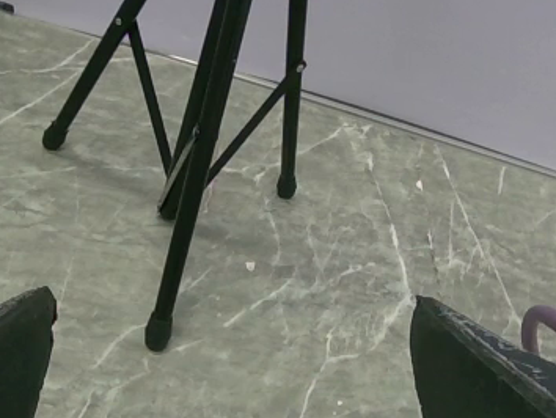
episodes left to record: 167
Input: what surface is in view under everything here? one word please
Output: floor
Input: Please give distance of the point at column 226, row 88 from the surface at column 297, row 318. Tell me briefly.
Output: The distance is about 209 mm.
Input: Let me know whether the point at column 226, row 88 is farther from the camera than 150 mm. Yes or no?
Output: Yes.
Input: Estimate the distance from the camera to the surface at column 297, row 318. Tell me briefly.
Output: About 493 mm.
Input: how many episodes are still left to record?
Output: there are 167 episodes left to record.
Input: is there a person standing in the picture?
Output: no, there isn't
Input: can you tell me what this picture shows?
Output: black folding legs with rubber-looking feet stand on a grey marble-patterned floor near a pale wall or panel, with two dark gripper fingers at the bottom edges and a bit of a purple curved thing at the right.
